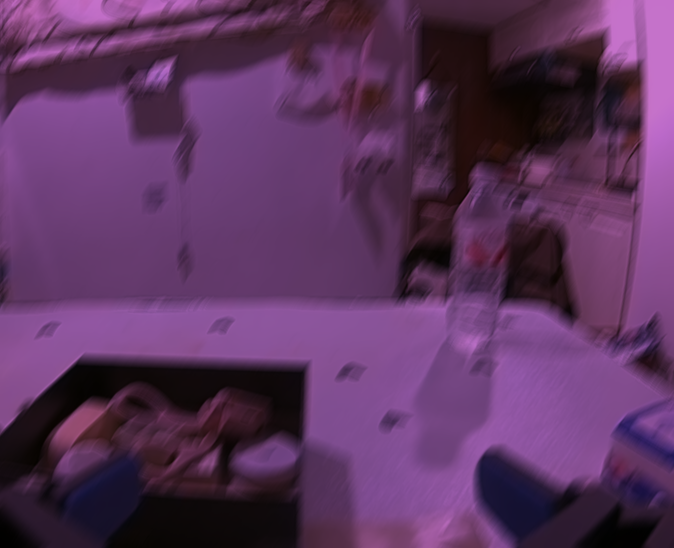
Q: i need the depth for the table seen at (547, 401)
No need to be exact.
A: Approximately 50 centimetres.
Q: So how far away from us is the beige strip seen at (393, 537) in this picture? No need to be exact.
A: Approximately 30 centimetres.
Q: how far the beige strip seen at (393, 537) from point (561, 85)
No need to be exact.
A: Approximately 322 centimetres.
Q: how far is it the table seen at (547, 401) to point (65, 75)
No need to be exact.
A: Approximately 135 centimetres.
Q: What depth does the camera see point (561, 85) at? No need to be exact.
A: Approximately 288 centimetres.
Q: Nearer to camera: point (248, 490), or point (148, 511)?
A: Point (148, 511).
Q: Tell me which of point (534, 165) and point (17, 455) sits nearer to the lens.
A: Point (17, 455).
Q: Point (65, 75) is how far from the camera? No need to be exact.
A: Approximately 119 centimetres.
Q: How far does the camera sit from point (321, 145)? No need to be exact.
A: Approximately 132 centimetres.
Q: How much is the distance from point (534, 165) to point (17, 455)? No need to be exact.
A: Approximately 298 centimetres.
